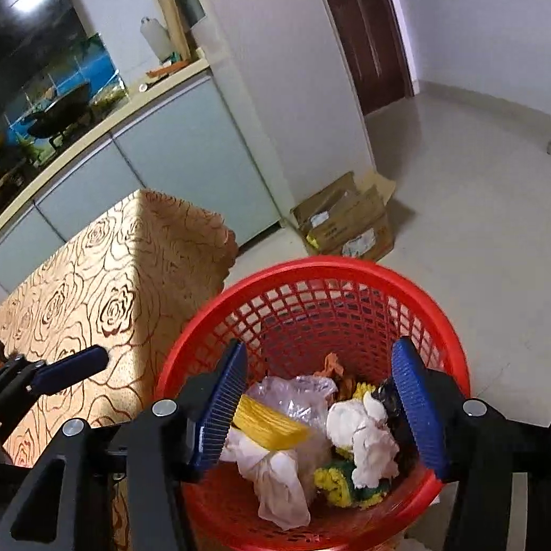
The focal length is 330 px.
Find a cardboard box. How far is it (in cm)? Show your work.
Location: (342, 220)
Edges: (292, 213), (387, 216)
Size in the image = √((387 − 292)² + (216 − 213)²) = 95 px
Real size ≈ 30.1 cm
Distance = focal length × real size / size in the image = 330 × 30.1 / 95 = 104.6 cm
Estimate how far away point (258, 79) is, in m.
0.75
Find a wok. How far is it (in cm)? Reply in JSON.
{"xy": [70, 109], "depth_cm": 83.7}
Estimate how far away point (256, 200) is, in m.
1.25
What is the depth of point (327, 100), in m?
0.88
